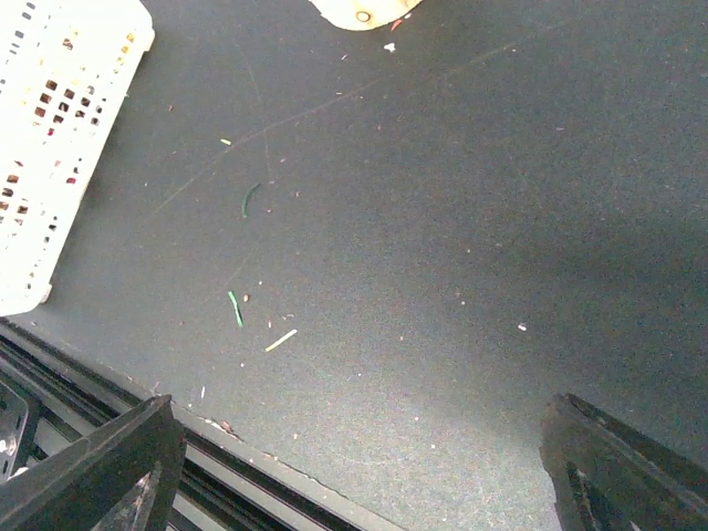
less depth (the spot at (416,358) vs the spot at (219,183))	the spot at (416,358)
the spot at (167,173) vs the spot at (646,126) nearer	the spot at (646,126)
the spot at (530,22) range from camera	191 mm
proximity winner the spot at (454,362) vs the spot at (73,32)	the spot at (454,362)
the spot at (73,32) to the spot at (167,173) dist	119 mm
